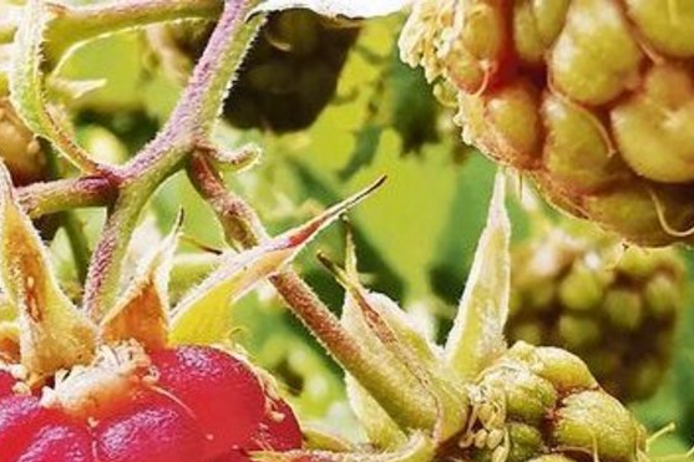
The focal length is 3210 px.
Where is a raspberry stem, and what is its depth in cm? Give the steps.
Location: (315, 311)
Edge pixels: (188, 165), (430, 426)
Apparent size = sqrt((430 - 188)^2 + (426 - 165)^2) = 356 px
Real size ≈ 1.6 cm
Distance = focal length * real size / apparent size = 3210 * 1.6 / 356 = 14.4 cm
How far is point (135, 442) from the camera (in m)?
0.14
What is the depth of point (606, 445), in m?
0.14
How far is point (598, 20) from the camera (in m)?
0.13
